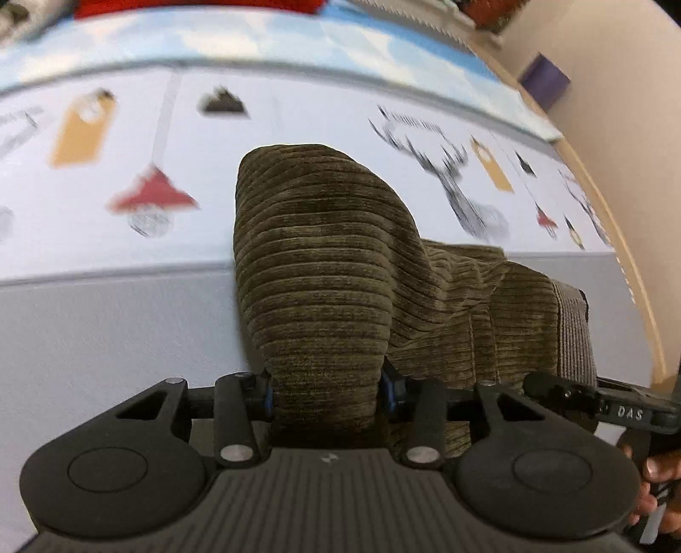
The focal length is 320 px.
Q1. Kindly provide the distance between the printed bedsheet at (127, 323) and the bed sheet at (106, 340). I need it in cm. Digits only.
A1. 2.1

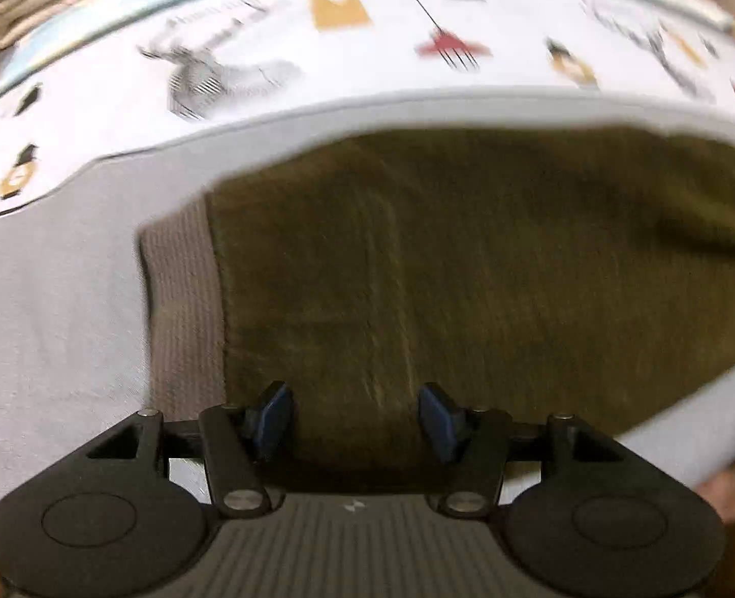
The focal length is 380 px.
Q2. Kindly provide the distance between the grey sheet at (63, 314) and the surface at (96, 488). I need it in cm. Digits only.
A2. 23.5

